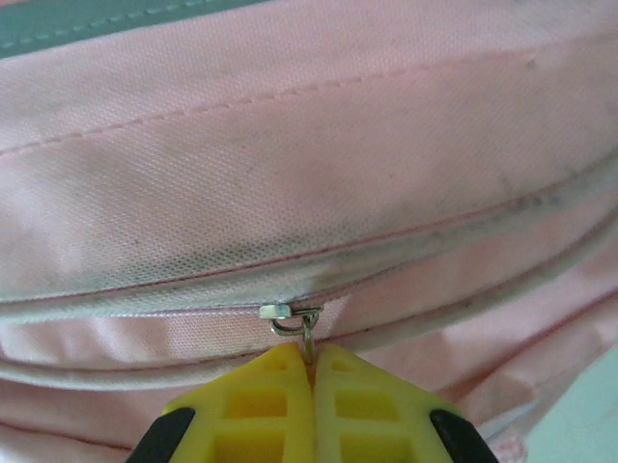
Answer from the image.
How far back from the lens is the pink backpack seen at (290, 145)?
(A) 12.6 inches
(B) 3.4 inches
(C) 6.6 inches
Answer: B
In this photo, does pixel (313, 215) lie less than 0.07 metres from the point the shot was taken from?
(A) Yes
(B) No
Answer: B
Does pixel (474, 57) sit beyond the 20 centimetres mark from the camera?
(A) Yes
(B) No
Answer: B
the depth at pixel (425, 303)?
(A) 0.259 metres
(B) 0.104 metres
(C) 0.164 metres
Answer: B
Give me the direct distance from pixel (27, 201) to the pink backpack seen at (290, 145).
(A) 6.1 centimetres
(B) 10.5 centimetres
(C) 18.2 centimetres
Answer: A
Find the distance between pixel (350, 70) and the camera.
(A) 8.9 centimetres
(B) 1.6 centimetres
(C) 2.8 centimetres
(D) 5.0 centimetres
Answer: A
